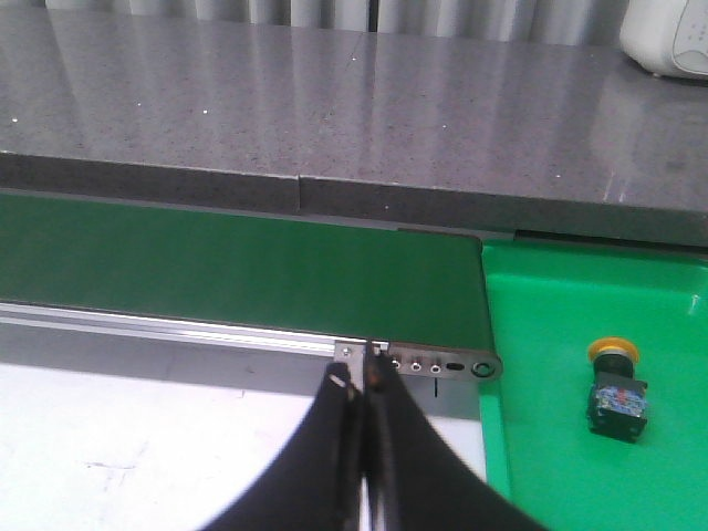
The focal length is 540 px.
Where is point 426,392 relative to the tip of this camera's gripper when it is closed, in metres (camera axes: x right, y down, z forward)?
(0.059, 0.081, 0.327)

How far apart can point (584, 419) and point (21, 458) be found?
0.412 meters

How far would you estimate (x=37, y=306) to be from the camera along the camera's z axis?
406 millimetres

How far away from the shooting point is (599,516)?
0.362 meters

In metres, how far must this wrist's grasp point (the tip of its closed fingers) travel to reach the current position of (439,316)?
0.307

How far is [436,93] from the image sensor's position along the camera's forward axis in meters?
0.771

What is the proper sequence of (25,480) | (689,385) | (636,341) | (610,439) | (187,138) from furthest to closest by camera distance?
1. (187,138)
2. (636,341)
3. (689,385)
4. (610,439)
5. (25,480)

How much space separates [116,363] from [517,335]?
0.352 metres

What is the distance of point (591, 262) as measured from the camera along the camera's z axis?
0.556 m

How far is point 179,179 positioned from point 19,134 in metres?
0.200

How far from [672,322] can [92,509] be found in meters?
0.514

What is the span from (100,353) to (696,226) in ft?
1.824

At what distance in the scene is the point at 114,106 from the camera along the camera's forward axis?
678 millimetres

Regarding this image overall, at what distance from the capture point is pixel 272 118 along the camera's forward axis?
0.667 meters

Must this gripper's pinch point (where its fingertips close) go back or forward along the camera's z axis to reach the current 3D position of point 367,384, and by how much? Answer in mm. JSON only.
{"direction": "back", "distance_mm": 18}

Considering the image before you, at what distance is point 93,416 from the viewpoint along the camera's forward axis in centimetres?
41.3

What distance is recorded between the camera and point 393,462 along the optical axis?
0.076 m

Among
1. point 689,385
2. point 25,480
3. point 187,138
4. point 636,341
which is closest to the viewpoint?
point 25,480

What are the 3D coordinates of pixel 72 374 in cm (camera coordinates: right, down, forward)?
(-22.5, 9.9, 44.6)

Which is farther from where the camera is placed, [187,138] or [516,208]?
[187,138]

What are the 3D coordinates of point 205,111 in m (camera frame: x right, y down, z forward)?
(-0.180, -0.176, 0.679)

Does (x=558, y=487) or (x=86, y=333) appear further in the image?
(x=86, y=333)

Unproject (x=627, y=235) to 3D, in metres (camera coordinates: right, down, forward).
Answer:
(0.271, -0.017, 0.537)

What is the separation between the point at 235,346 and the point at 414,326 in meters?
0.136

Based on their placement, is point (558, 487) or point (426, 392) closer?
point (558, 487)

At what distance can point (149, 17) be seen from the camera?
3.545 feet

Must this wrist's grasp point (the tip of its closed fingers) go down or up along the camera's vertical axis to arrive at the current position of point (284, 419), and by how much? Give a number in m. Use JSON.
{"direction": "down", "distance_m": 0.096}
